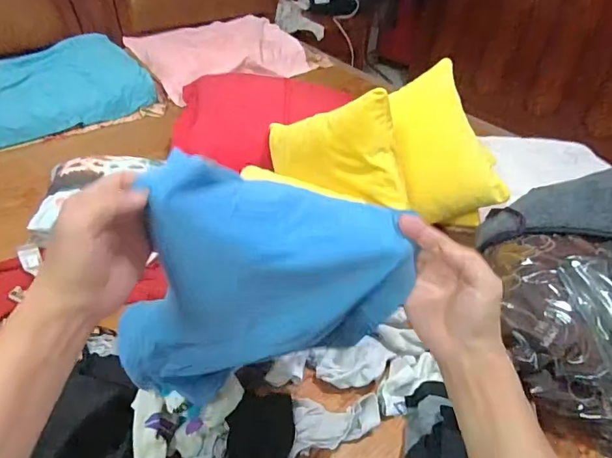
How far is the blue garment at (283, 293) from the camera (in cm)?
46.8
